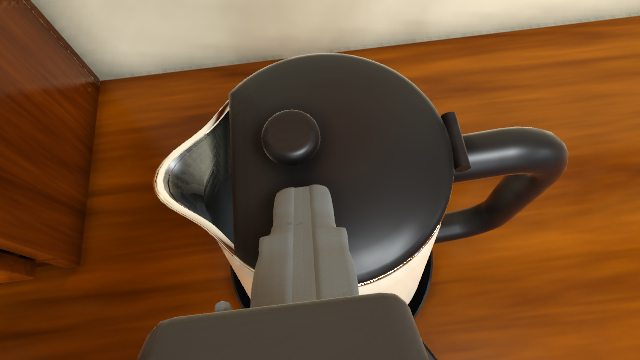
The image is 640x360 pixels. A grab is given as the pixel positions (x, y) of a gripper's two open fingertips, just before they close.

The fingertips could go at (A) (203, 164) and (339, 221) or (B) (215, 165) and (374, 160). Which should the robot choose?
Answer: B

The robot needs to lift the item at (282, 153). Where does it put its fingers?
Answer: [[243, 165], [345, 138]]

